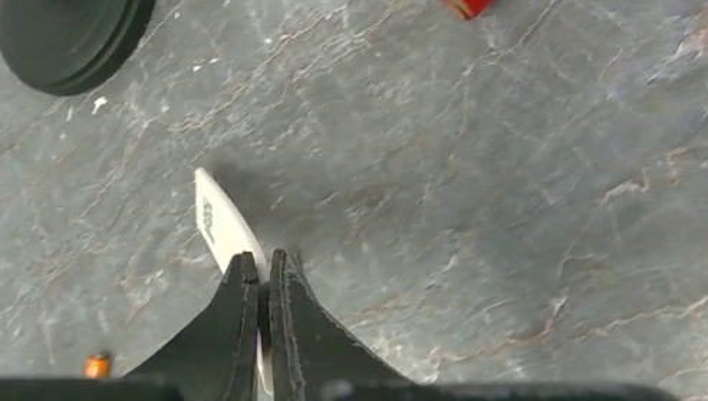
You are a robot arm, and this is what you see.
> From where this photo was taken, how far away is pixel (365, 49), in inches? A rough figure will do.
Close to 10 inches.
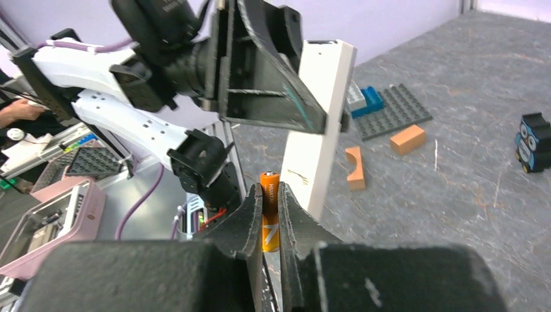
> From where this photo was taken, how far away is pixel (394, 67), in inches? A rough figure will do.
Close to 26 inches.
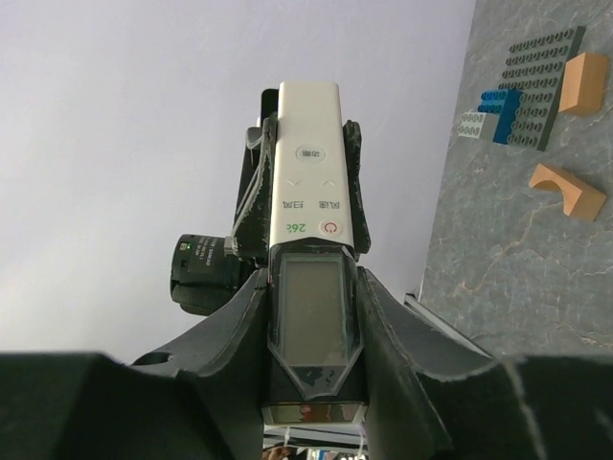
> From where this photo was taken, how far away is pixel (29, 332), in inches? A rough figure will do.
Close to 29 inches.
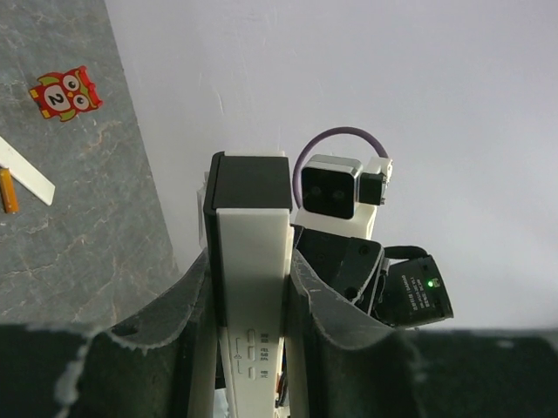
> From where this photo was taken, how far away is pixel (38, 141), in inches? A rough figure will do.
Close to 16 inches.
